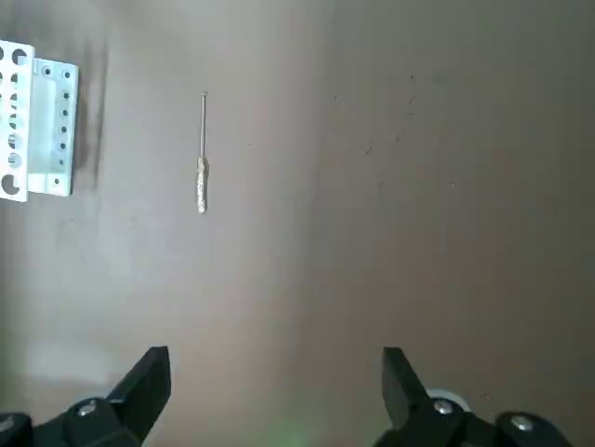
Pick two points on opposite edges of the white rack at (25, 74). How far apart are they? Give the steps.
Physical size: about 20.7 cm
Edges: (39, 59), (39, 192)
Size in pixels = 192 - 59 = 133 px
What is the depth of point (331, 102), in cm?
56.8
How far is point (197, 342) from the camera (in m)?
0.643
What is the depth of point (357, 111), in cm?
56.7
